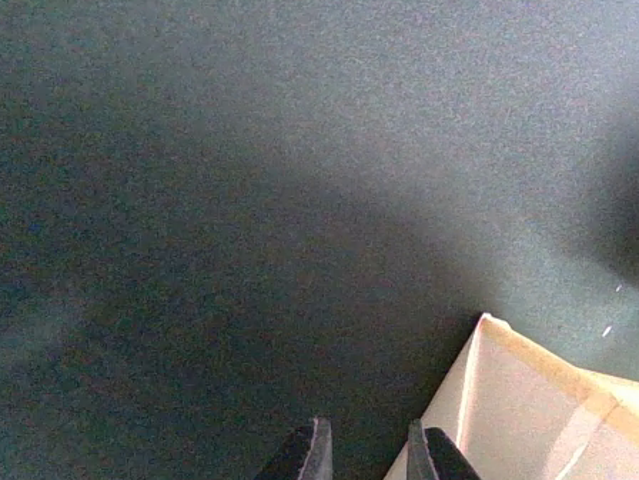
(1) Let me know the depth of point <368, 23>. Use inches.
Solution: roughly 3.3 in
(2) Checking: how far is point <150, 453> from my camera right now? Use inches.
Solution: roughly 3.6 in
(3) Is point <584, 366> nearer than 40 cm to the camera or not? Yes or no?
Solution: yes
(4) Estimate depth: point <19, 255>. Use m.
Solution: roughly 0.068 m
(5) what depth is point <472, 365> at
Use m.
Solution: roughly 0.128 m
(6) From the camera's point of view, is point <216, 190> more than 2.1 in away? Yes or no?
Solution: yes
